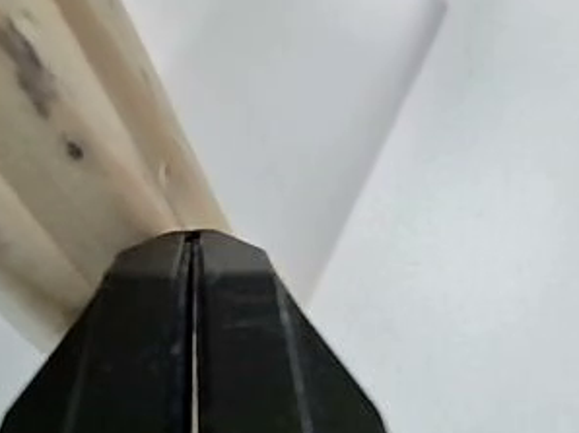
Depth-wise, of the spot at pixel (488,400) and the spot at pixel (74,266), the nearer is the spot at pixel (74,266).
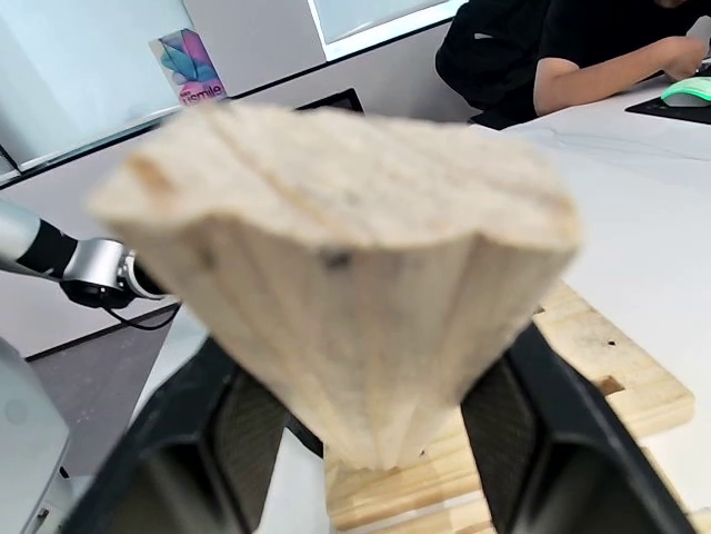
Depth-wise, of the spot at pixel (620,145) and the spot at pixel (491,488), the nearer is the spot at pixel (491,488).
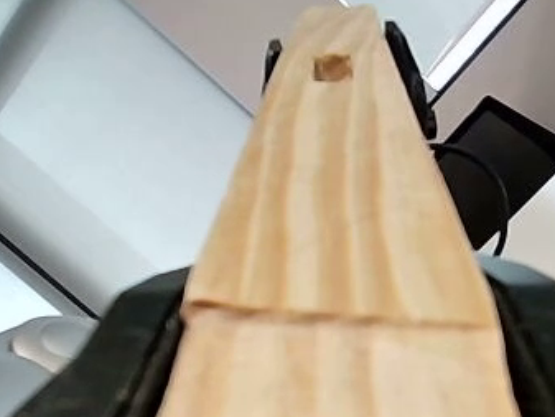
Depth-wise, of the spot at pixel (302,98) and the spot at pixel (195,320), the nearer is the spot at pixel (195,320).
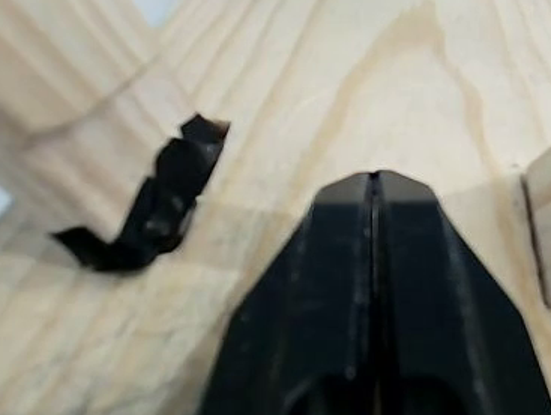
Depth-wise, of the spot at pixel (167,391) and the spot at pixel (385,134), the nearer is the spot at pixel (167,391).
